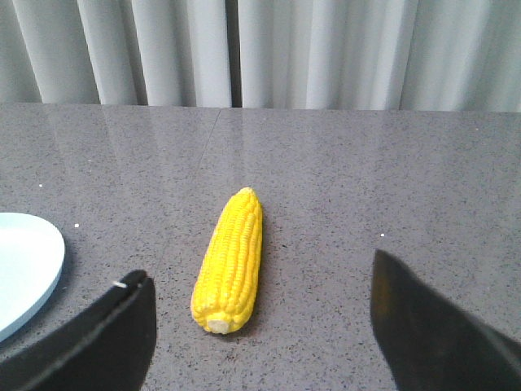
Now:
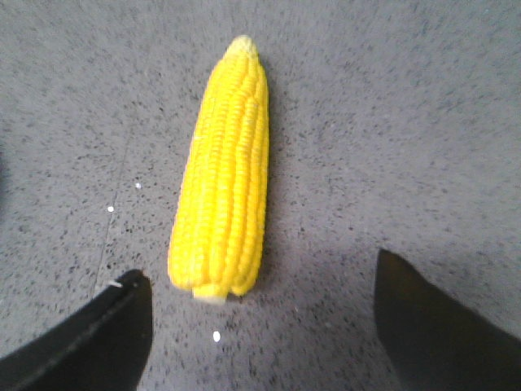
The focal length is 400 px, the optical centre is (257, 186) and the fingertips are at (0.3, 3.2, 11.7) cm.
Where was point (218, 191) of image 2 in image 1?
[228, 256]
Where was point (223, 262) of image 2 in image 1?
[229, 293]
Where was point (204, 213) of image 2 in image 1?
[219, 267]
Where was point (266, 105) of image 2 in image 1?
[261, 220]
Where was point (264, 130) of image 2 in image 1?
[259, 232]
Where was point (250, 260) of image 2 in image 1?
[246, 297]
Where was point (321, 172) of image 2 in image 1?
[297, 266]
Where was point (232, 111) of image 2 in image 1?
[239, 218]
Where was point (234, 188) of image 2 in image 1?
[239, 255]
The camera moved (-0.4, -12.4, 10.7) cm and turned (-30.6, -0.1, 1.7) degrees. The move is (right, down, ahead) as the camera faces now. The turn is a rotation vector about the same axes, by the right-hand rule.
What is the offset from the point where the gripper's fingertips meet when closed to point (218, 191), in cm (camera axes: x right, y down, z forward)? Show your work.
In image 1: (228, 256)
Lens distortion: small
With the camera's turn undone = (228, 256) rotated by (30.6, 0.1, -1.7) degrees = (226, 36)
Disparity in y = 36 − 191 = -155 px
Pixels from centre = 36 − 186 = -150 px
Depth = (focal length × move down − pixels from centre × move ahead) / disparity = (400 × (-12.4) − (-150) × 10.7) / (-155) = (-4960 − (-1605)) / (-155) = -3355 / (-155) = 21.6 cm
Right of the camera = (x − centre x) × depth / focal length = (218 − 257) × 21.6 / 400 = -2.1 cm
Down from the camera = (y − centre y) × depth / focal length = (191 − 186) × 21.6 / 400 = 0.3 cm
Offset = (right, down, depth) − fingertips = (-2.1, 0.3, 21.6) − (0.3, 3.2, 11.7) = (-2.4, -2.9, 9.9) cm
Between the fingers? no
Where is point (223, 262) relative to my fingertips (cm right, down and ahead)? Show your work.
In image 1: (229, 293)
Lens distortion: small
With the camera's turn undone = (229, 293) rotated by (30.6, 0.1, -1.7) degrees = (230, 75)
Disparity in y = 75 − 262 = -187 px
Pixels from centre = 75 − 186 = -111 px
Depth = (focal length × move down − pixels from centre × move ahead) / disparity = (400 × (-12.4) − (-111) × 10.7) / (-187) = (-4960 − (-1187.7)) / (-187) = -3772.3 / (-187) = 20.2 cm
Right of the camera = (x − centre x) × depth / focal length = (223 − 257) × 20.2 / 400 = -1.7 cm
Down from the camera = (y − centre y) × depth / focal length = (262 − 186) × 20.2 / 400 = 3.8 cm
Offset = (right, down, depth) − fingertips = (-1.7, 3.8, 20.2) − (0.3, 3.2, 11.7) = (-2.0, 0.6, 8.5) cm
Between the fingers? no
